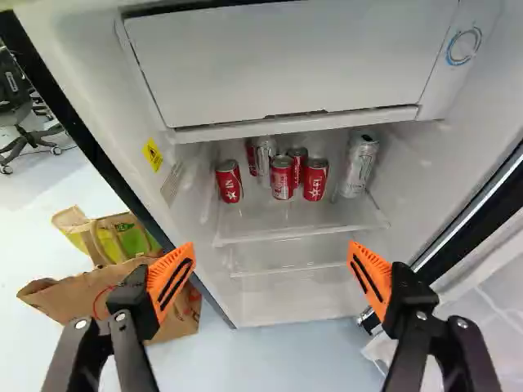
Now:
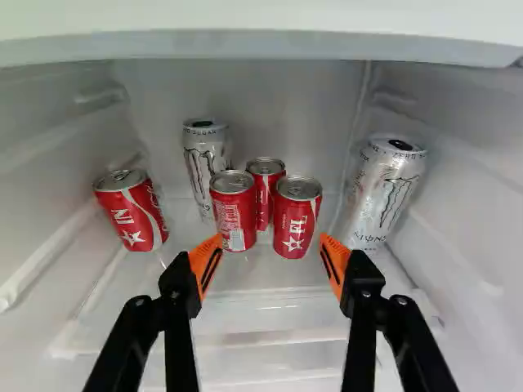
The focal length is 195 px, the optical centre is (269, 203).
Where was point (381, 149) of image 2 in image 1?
[357, 141]
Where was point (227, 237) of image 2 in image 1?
[279, 191]
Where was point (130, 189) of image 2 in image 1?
[233, 170]
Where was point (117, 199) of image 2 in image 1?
[227, 175]
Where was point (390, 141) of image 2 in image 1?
[362, 136]
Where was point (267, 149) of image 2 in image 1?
[294, 138]
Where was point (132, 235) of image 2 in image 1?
[231, 193]
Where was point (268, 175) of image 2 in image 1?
[299, 156]
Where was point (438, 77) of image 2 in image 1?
hidden
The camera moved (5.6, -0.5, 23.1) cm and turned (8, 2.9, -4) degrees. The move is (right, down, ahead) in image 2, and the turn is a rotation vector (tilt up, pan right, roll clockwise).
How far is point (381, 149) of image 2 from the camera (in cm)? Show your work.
In image 1: (357, 141)
Lens distortion: small
Corrected for the turn = (357, 141) rotated by (-8, -2.9, 4) degrees = (346, 176)
Parallax in x = 346 - 381 = -35 px
Pixels from centre = 346 - 269 = 77 px
Depth = (focal length * move right - pixels from centre * move ahead) / parallax = (195 * 5.6 - 77 * 23.1) / (-35) = (1092 - 1778.7) / (-35) = -686.7 / (-35) = 19.6 cm
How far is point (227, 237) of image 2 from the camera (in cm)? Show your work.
In image 1: (279, 191)
Lens distortion: small
Corrected for the turn = (279, 191) rotated by (-8, -2.9, 4) degrees = (269, 219)
Parallax in x = 269 - 227 = 42 px
Pixels from centre = 269 - 269 = 0 px
Depth = (focal length * move right - pixels from centre * move ahead) / parallax = (195 * 5.6 - 0 * 23.1) / 42 = (1092 - 0) / 42 = 1092 / 42 = 26.0 cm
